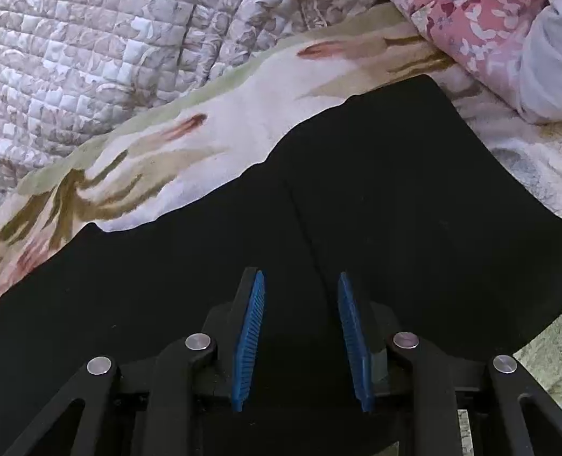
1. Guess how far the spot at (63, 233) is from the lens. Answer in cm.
I'd estimate 34.3 centimetres.
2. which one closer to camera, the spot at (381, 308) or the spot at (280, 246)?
Pretty sure it's the spot at (381, 308).
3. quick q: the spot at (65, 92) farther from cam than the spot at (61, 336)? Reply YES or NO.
YES
